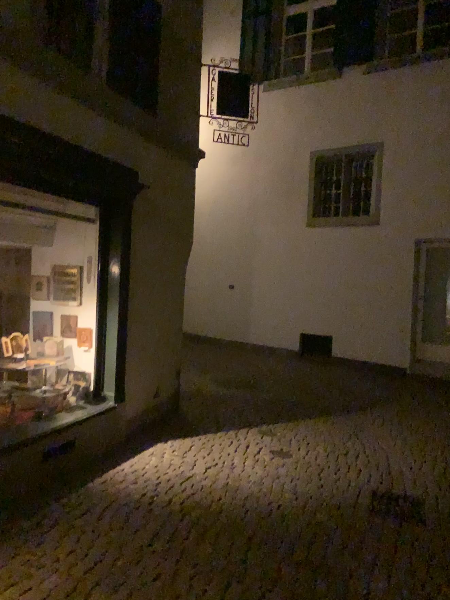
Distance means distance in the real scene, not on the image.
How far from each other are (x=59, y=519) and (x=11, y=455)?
522mm

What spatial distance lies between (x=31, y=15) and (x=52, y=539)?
3284 mm

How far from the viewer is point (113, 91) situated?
4551 mm

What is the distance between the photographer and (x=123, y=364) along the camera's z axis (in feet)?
16.3

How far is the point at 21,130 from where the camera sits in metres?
3.35

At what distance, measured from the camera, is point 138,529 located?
10.9ft

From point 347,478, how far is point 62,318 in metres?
2.79

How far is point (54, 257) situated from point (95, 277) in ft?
1.40

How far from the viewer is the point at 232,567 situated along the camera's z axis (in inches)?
118

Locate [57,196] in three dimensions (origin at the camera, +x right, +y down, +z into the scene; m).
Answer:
(-1.28, -0.79, 4.13)

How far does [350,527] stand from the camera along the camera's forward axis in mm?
3605

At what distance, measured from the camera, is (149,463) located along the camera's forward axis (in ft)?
14.3

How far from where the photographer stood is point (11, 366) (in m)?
4.22

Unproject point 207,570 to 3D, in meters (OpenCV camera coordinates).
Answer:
(-0.09, 1.45, 2.94)

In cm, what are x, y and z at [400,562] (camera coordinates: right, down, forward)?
(102, 153, 320)

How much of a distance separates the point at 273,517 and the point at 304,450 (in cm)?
137

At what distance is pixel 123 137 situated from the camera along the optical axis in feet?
15.6

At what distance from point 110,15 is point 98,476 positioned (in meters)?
3.74
